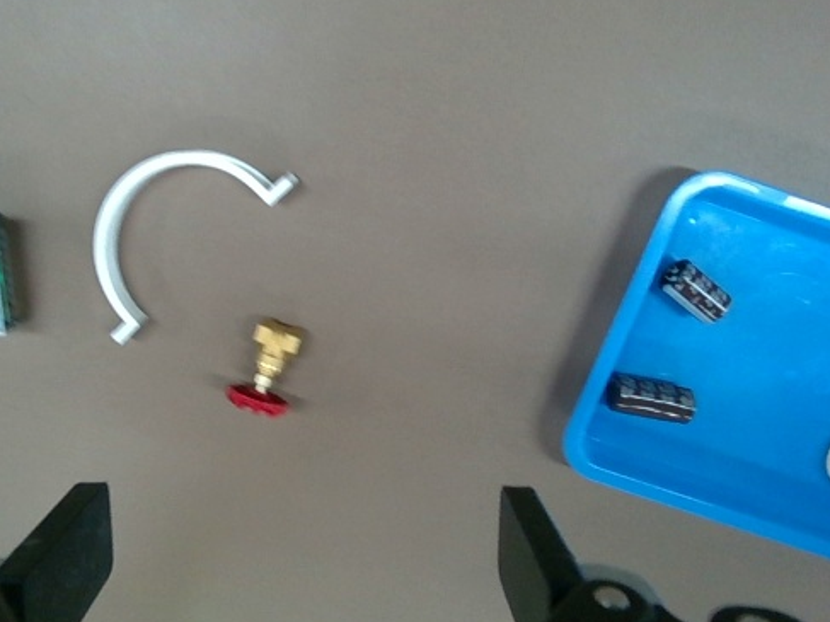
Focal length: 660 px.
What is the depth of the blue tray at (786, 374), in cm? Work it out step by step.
True span ~ 25.9 cm
Edge pixels: (720, 519), (824, 206)
Span in pixels = sqrt((824 - 720)**2 + (519 - 206)**2) = 330 px
Distance from the camera = focal length * true span / span in pixels = 660 * 25.9 / 330 = 51.8 cm
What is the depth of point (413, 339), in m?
0.550
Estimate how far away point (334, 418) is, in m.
0.567
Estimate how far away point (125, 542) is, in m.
0.601
